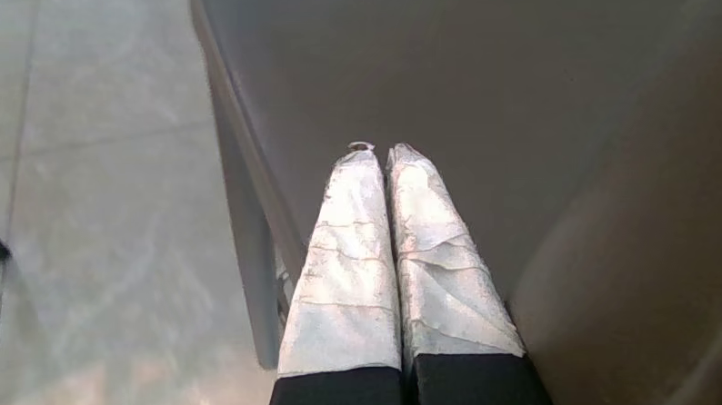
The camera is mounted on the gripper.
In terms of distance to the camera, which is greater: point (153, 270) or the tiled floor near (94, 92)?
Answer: the tiled floor near (94, 92)
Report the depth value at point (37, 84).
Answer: 1183 millimetres
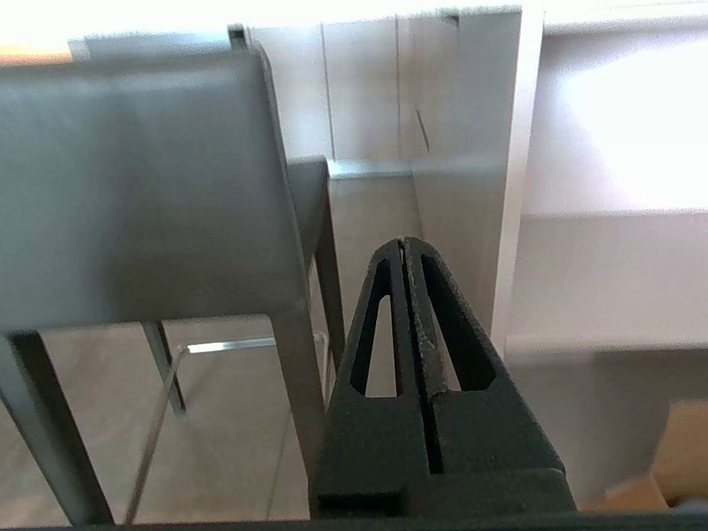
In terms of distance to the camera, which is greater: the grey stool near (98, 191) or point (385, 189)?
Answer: point (385, 189)
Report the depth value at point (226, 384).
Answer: 1180 millimetres
